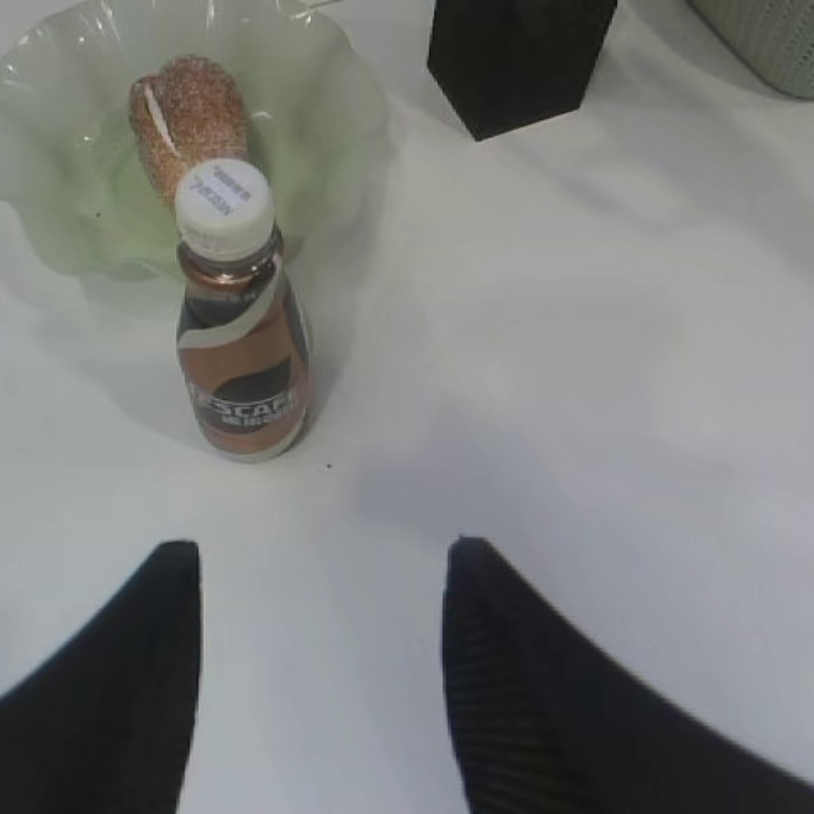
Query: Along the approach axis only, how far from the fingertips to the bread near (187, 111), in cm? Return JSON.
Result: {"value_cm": 34.3}
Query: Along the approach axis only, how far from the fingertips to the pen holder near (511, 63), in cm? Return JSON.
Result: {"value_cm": 38.4}
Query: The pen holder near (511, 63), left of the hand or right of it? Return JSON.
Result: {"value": "right"}
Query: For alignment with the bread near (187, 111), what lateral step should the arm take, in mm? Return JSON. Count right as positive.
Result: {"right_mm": -65}
